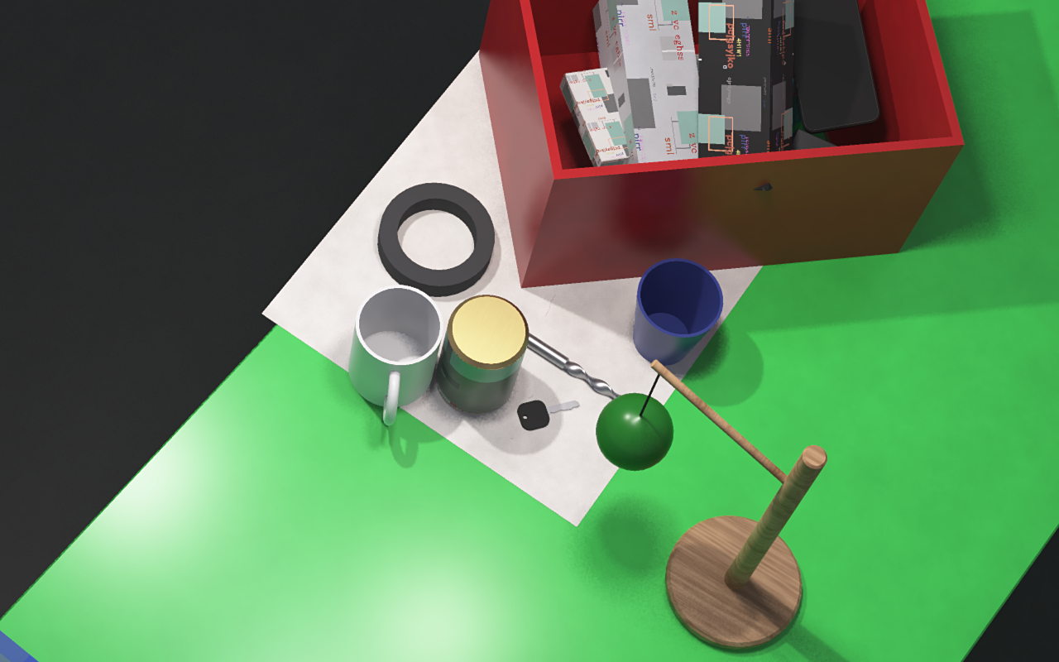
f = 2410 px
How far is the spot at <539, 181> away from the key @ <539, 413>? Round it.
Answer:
0.2m
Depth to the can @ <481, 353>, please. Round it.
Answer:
2.1m
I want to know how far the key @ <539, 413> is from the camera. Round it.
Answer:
2.2m
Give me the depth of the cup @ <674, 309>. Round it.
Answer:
2.3m
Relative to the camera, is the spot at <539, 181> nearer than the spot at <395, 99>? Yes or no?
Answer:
yes
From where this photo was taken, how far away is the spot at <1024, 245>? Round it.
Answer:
2.4m
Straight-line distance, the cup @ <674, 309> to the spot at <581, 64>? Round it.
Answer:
0.3m
